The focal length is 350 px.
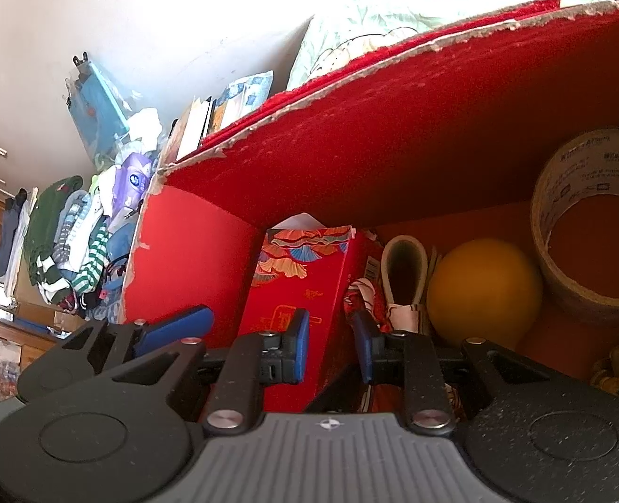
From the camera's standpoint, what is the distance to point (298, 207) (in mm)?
240

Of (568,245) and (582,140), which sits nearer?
(582,140)

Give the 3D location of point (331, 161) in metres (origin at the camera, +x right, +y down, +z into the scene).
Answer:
(0.011, -0.048, 0.181)

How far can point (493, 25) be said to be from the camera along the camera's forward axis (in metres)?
0.09

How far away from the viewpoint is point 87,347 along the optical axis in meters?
0.14

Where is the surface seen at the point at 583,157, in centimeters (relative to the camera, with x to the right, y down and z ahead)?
(13.0, -4.3, 12.5)

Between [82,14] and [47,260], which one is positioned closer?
[82,14]

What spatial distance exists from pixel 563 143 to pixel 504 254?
2.50 inches

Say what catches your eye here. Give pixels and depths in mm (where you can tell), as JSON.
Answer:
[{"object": "big printed tape roll", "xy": [614, 228], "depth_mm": 140}, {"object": "tissue box", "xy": [303, 303]}, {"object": "orange ball", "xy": [482, 294], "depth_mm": 139}]

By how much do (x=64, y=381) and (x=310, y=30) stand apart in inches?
20.02

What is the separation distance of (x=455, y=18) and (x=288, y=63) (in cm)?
36.4

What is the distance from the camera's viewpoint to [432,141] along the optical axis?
0.498ft

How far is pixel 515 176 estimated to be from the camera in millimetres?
163

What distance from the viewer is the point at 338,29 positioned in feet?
1.29

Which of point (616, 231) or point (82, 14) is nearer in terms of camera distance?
point (616, 231)

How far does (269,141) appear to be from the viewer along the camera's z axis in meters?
0.17

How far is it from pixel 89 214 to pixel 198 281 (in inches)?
22.26

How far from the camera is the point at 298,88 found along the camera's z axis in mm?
142
